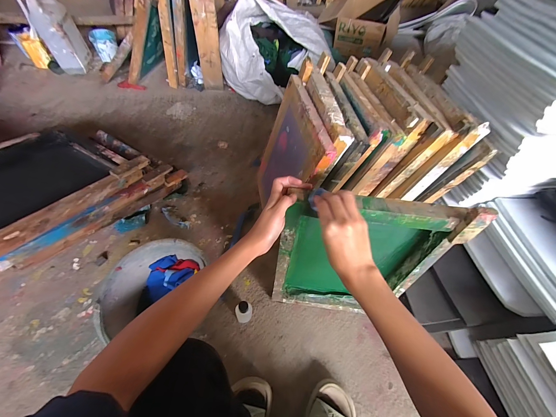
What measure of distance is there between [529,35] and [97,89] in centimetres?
161.9

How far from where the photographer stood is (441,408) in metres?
0.25

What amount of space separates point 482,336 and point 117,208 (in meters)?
1.03

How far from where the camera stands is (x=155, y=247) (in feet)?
1.99

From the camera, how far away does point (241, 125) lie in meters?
1.12

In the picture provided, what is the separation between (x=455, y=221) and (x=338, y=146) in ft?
0.83

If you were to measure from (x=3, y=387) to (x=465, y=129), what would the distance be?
45.49 inches

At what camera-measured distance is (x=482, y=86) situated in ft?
1.71

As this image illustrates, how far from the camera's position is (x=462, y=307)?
60.2cm

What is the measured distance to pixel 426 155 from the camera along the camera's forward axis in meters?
0.56

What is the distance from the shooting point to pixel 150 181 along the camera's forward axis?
2.435 ft

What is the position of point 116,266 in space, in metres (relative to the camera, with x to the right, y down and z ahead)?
(-0.375, 0.135, 0.559)

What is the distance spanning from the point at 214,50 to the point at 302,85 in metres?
0.74

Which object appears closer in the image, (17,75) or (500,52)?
(500,52)

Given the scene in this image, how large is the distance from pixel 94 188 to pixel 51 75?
120.1cm

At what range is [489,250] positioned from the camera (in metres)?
0.63

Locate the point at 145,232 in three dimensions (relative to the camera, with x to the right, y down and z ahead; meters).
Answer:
(-0.427, 0.078, 0.777)

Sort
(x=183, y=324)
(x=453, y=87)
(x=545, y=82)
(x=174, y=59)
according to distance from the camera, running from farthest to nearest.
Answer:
(x=174, y=59) → (x=453, y=87) → (x=545, y=82) → (x=183, y=324)

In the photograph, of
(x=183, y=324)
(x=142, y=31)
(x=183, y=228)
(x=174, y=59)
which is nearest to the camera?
(x=183, y=324)

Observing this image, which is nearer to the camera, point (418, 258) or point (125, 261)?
point (418, 258)

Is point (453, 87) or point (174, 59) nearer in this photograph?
point (453, 87)

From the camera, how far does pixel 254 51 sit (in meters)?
1.05

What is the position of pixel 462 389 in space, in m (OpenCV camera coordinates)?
(0.188, 0.184, 0.245)
